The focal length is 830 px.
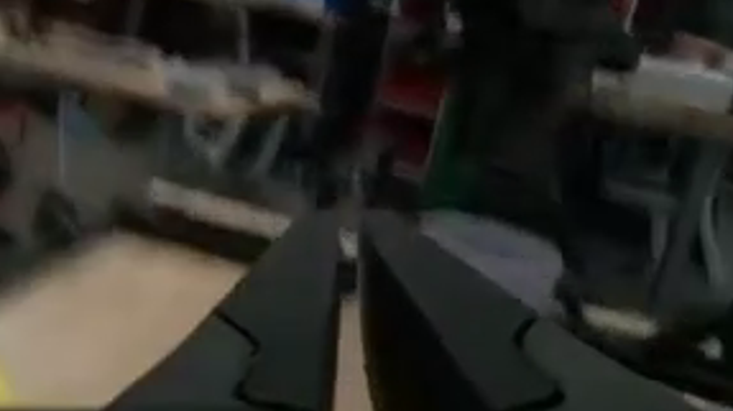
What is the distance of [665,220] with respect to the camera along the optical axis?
8.308 feet

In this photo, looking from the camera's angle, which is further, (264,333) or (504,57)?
(504,57)

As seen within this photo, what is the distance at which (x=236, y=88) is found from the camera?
2.222 m

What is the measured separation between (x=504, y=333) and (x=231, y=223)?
2.682 ft

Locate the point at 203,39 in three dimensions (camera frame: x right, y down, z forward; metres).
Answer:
(-0.765, -0.772, 3.750)

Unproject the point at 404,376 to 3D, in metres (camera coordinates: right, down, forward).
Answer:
(0.004, 0.017, 0.087)

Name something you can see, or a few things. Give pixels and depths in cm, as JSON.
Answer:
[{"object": "table", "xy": [670, 116], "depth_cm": 226.8}]

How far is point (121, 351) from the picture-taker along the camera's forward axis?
0.580 metres

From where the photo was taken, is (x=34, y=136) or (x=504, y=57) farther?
(x=34, y=136)

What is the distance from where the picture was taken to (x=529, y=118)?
0.564 m

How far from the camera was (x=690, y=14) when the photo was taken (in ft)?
13.668

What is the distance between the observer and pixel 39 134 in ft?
11.305

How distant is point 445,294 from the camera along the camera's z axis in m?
0.081

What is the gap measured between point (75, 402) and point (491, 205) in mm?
299

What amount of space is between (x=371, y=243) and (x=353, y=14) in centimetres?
369.6

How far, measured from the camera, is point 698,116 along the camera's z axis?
225.4cm

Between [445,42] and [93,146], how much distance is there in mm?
2610

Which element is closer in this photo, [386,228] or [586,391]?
[586,391]
